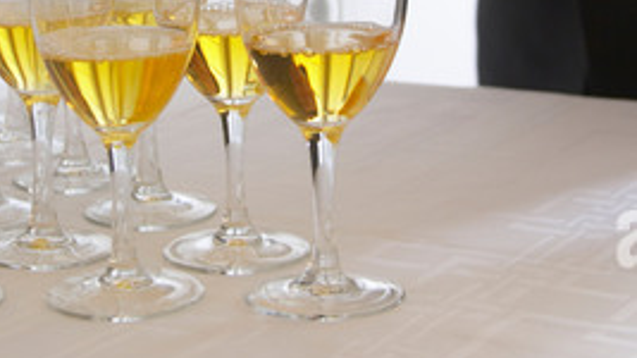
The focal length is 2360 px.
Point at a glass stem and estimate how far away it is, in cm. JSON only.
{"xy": [323, 213], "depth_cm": 97.7}
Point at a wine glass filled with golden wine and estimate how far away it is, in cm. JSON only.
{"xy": [323, 65], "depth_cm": 95.6}
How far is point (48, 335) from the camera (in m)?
0.941
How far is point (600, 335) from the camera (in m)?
0.929
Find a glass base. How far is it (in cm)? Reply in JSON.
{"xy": [325, 299], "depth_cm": 96.6}
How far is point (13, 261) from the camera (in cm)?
103.4
